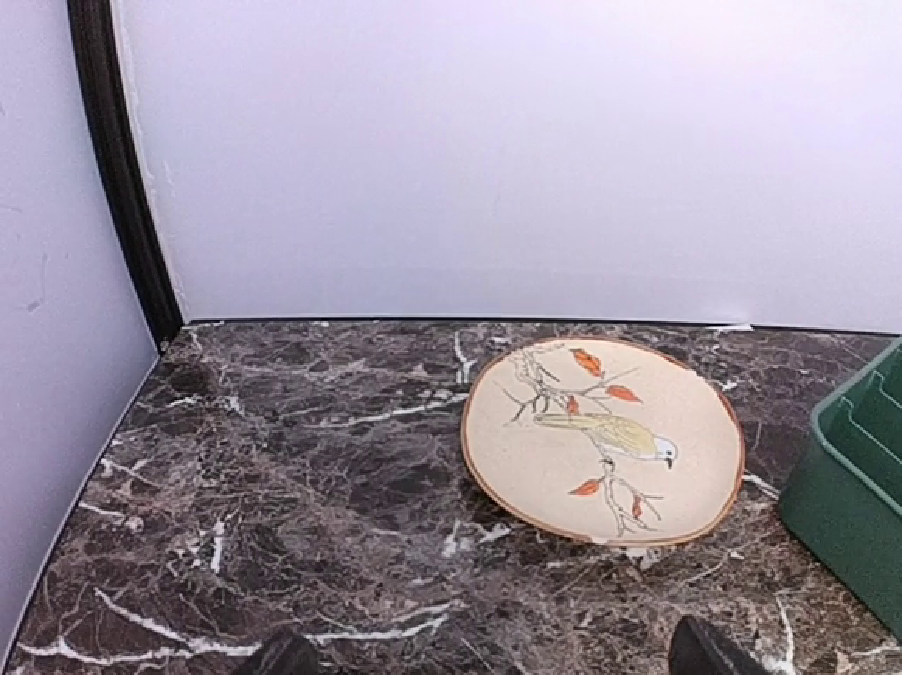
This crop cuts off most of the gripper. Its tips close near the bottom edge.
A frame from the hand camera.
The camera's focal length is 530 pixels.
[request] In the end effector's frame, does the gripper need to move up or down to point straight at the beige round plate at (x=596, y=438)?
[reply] Down
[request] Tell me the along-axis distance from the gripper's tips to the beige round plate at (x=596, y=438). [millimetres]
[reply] Approx. 255 millimetres
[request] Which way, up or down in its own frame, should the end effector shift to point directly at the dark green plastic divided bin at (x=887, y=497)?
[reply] Down
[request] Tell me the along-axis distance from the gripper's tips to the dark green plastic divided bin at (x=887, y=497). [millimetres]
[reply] Approx. 121 millimetres
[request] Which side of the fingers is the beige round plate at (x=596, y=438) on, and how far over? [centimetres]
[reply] Right by 7.8 centimetres
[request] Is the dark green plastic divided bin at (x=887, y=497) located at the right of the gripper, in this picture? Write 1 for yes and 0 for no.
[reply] 1
